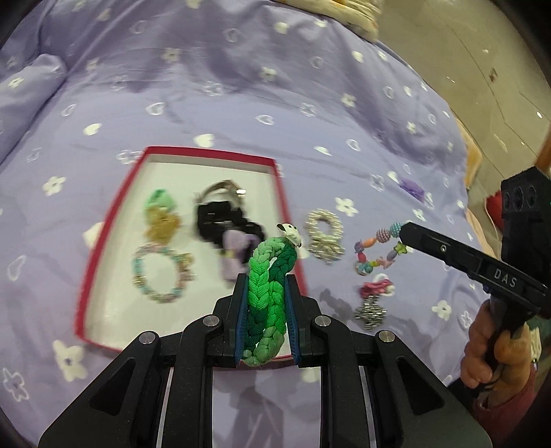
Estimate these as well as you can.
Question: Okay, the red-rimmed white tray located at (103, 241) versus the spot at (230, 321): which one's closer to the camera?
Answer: The spot at (230, 321).

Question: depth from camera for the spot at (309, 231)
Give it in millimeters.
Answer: 285 mm.

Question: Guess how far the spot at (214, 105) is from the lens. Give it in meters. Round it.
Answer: 0.40 m.

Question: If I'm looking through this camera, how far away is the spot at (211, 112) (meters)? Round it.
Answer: 0.39 m.

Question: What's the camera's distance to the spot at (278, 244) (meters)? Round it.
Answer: 0.13 m.

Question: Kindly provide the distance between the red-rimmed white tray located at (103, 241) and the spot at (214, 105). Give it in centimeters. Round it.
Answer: 36 cm.

